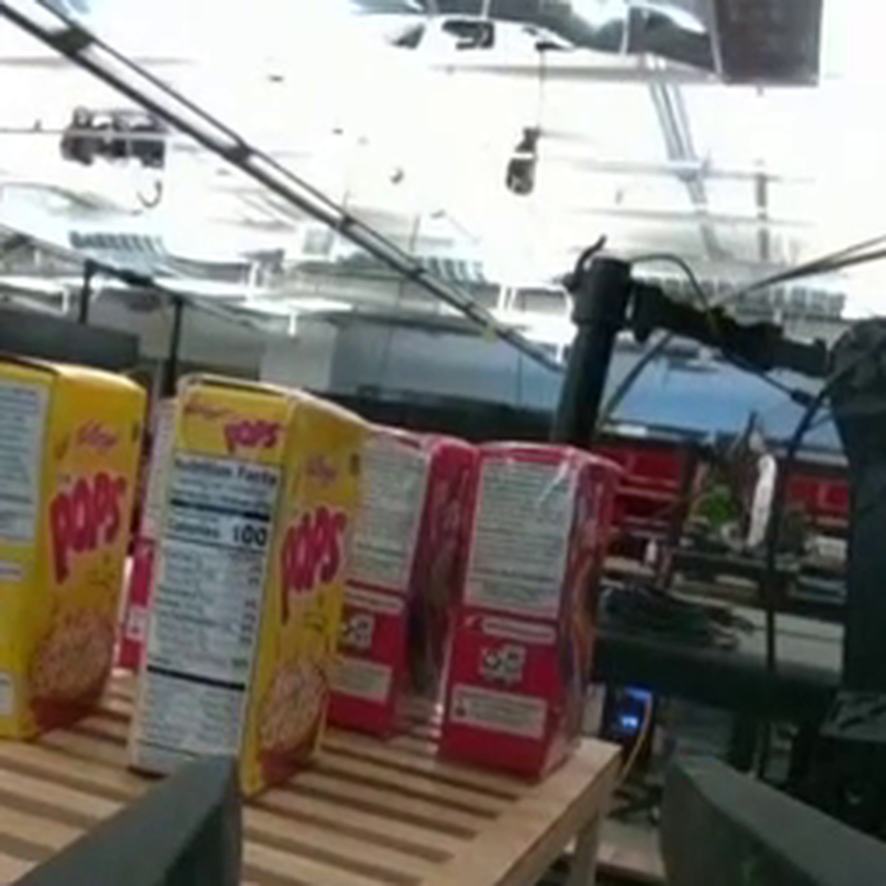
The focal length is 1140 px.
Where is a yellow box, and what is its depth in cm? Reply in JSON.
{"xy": [36, 457], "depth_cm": 35.9}
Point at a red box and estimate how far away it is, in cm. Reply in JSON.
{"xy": [541, 495], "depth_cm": 41.4}
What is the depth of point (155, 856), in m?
0.082
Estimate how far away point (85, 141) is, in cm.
474.1
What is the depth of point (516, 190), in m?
4.631
